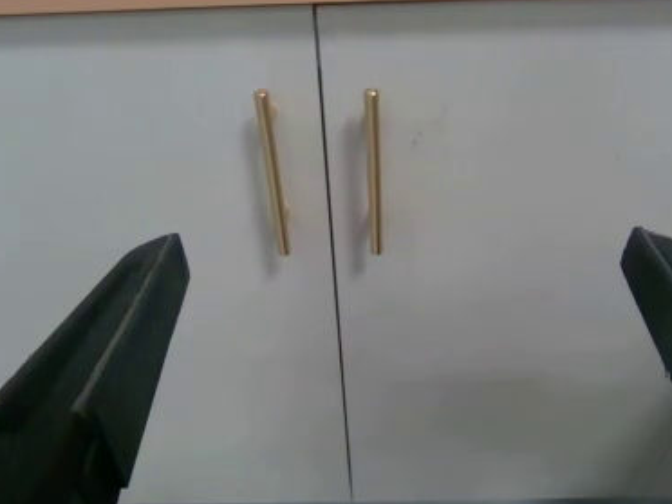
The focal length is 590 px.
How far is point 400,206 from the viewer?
1.664 feet

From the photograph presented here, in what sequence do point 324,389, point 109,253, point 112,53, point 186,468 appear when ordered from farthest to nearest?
point 186,468
point 324,389
point 109,253
point 112,53

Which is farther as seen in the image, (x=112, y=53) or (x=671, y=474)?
(x=671, y=474)

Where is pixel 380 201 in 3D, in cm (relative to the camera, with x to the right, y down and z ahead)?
(3.4, -4.0, 46.6)

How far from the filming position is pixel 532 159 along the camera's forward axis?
0.477 metres

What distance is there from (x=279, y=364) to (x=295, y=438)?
0.440 ft

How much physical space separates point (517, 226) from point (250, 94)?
0.832 ft

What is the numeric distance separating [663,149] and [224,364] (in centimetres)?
46.7

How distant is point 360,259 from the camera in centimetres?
54.2

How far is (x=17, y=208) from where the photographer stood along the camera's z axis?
0.520 metres

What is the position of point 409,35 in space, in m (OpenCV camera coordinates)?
(0.051, -0.153, 0.419)

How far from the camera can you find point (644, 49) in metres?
0.421

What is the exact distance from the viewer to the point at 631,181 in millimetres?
487

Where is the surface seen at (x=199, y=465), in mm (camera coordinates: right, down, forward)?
(-176, 273, 747)

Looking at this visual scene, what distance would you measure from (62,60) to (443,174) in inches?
11.82

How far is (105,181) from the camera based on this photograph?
1.640 ft

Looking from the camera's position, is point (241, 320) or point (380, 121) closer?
point (380, 121)

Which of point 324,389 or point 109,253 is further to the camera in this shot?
point 324,389

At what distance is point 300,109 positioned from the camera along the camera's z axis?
0.455 meters

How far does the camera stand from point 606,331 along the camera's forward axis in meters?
0.593

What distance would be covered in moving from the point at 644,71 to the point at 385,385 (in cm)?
39.9

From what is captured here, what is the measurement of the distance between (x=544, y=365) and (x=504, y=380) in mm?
46

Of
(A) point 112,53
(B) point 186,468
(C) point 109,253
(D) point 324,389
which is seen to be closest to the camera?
(A) point 112,53
